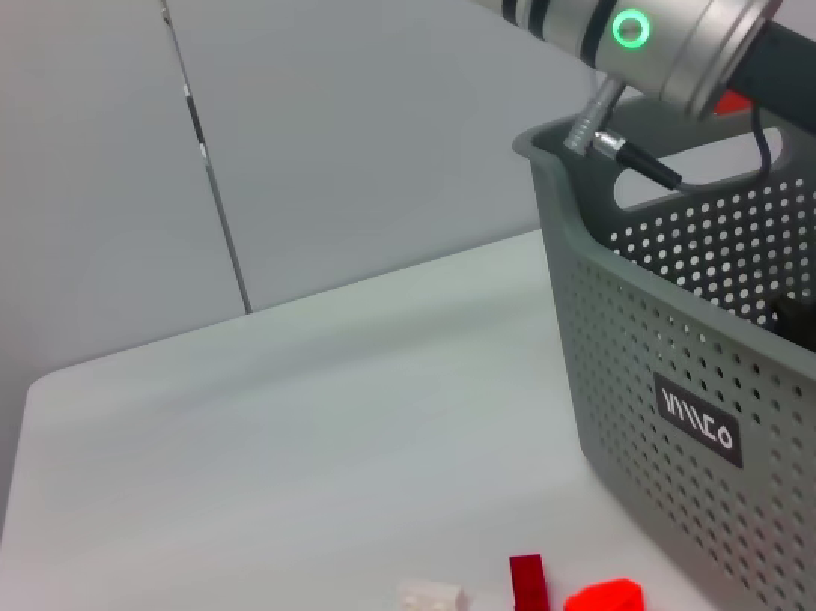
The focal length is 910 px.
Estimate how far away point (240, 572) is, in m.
0.530
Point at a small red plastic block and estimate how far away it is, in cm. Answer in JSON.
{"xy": [607, 607], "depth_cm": 42.3}
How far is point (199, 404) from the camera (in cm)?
74.8
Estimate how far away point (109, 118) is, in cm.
82.9
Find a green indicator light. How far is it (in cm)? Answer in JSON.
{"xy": [633, 21], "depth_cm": 33.9}
